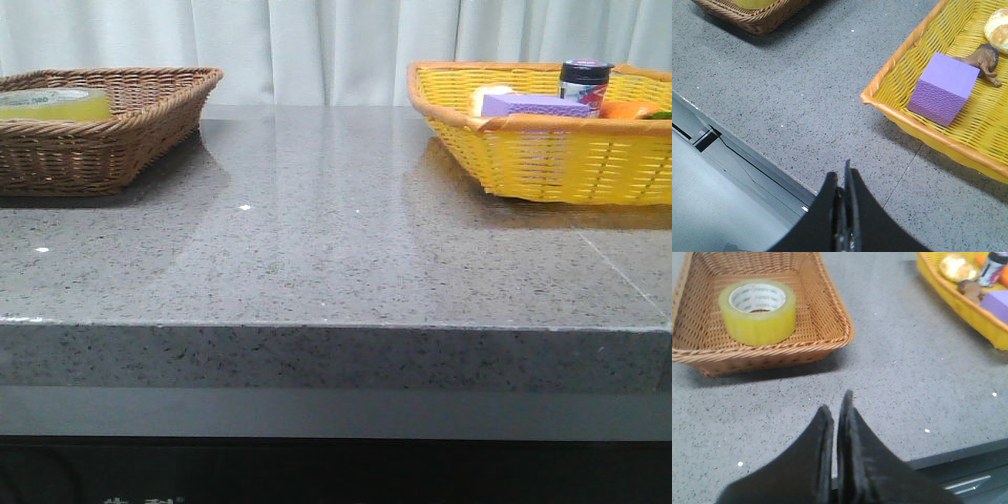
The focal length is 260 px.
distance camera the purple block at (944, 86)
308 millimeters
Is the yellow basket at (919, 122) set back farther from the camera than point (1000, 35)?
no
Of the two, point (927, 236) and point (694, 230), which is closest to the camera?
point (927, 236)
quick q: point (888, 82) under 550 millimeters from the cam?
yes
Which is closest to the camera between point (816, 118) and point (940, 202)?
point (940, 202)
Point (957, 170) is how far from the camera?
328 millimeters
